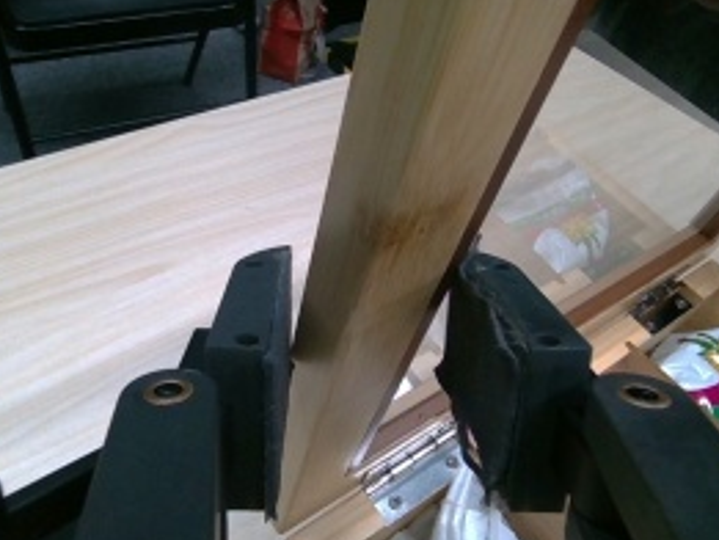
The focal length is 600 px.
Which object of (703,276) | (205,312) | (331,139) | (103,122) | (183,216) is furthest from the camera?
(103,122)

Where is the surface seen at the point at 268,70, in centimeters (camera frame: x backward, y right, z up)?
(-154.9, -23.9, 52.2)

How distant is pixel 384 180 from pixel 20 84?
5.308ft

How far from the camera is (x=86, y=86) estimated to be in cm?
142.7

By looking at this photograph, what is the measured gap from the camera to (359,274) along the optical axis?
8.4 centimetres

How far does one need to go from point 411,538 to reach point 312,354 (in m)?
0.10

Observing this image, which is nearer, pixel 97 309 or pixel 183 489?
pixel 183 489

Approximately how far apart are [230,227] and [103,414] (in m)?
0.13

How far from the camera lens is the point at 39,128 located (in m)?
1.30

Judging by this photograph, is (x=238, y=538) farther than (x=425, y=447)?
Yes

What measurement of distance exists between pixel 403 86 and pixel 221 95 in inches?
60.47

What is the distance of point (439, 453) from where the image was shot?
0.19 m

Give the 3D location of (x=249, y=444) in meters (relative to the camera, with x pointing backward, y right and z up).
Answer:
(-0.077, -0.014, -0.023)

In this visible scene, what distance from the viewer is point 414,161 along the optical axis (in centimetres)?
7.1

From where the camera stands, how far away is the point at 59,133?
1.30 metres

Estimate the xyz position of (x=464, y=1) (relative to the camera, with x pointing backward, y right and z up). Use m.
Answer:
(-0.059, 0.010, 0.026)

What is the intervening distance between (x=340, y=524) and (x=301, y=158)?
27.1 cm

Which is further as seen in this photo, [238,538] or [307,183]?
[307,183]

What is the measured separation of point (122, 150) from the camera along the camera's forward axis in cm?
36.8

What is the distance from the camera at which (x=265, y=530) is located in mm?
233

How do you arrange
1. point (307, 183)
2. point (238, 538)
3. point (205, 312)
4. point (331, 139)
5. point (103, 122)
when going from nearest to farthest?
point (238, 538) < point (205, 312) < point (307, 183) < point (331, 139) < point (103, 122)

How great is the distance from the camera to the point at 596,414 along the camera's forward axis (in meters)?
0.07
